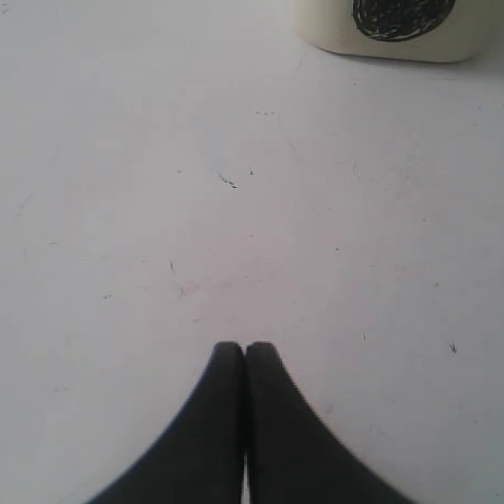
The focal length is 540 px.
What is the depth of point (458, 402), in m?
0.23
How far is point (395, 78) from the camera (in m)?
0.39
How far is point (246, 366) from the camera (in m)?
0.10
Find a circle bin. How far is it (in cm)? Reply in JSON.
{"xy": [391, 26], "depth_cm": 37.8}
